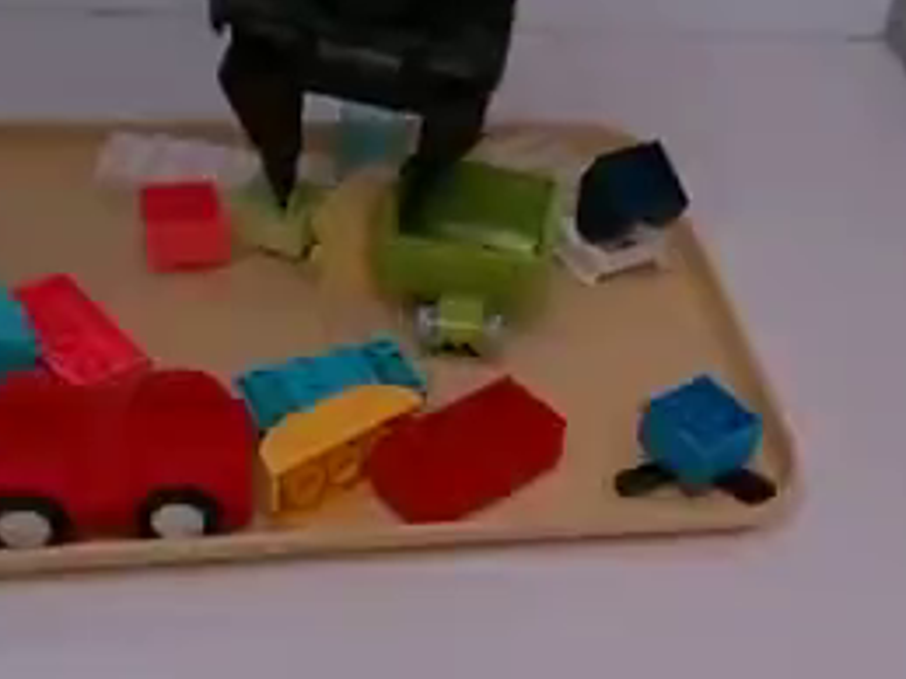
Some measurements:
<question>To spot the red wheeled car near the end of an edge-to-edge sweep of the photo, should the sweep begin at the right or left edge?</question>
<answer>right</answer>
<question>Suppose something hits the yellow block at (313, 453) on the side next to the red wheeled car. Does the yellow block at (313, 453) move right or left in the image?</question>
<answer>right</answer>
